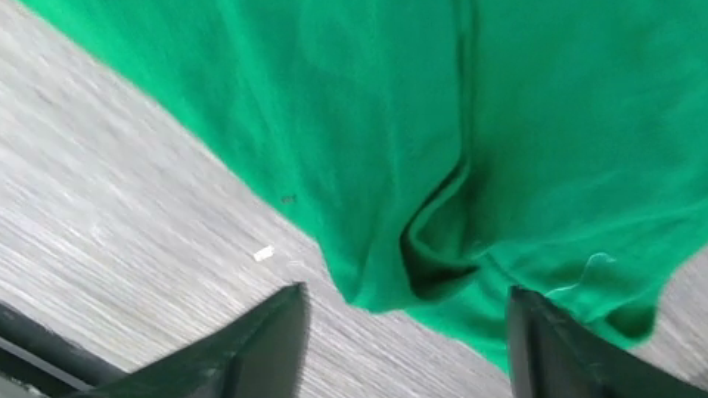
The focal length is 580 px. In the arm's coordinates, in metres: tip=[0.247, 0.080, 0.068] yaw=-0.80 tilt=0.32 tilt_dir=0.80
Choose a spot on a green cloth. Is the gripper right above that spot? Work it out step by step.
Green cloth: at (534, 71)
Spot straight below the gripper: (409, 245)
Gap right in the picture: about 0.032 m
Gap up in the picture: about 0.051 m
Picture right, in the arm's axes = (cos(yaw), sin(yaw)) = (cos(-0.80), sin(-0.80)) = (0.697, -0.717)
Picture up, in the arm's axes = (-sin(yaw), cos(yaw)) = (0.717, 0.697)
Move = gap right * picture right + gap up * picture up = 0.032 * (0.697, -0.717) + 0.051 * (0.717, 0.697) = (0.059, 0.013) m
Target = tip + move = (0.247, 0.080) + (0.059, 0.013) = (0.306, 0.093) m
Distance to move = sqrt(0.059^2 + 0.013^2) = 0.060 m
Lined up (within 0.02 m)? 0.060 >= 0.02, so no
